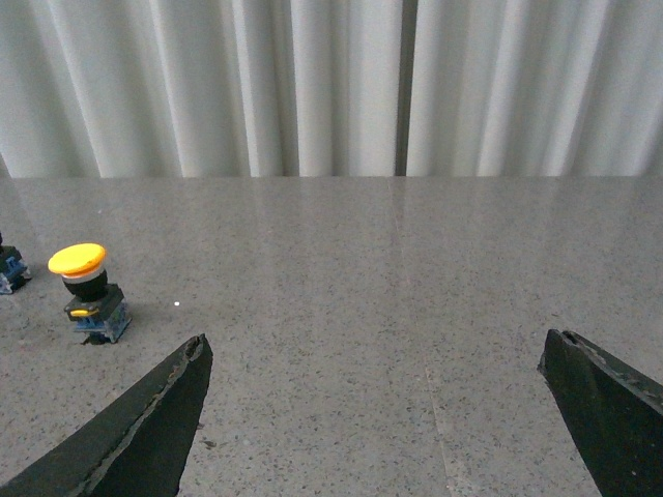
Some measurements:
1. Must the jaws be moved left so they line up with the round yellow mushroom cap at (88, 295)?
Yes.
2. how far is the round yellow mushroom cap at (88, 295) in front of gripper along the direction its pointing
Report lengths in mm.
186 millimetres.
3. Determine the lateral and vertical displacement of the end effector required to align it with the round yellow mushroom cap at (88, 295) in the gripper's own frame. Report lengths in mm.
200 millimetres left, then 120 millimetres down.
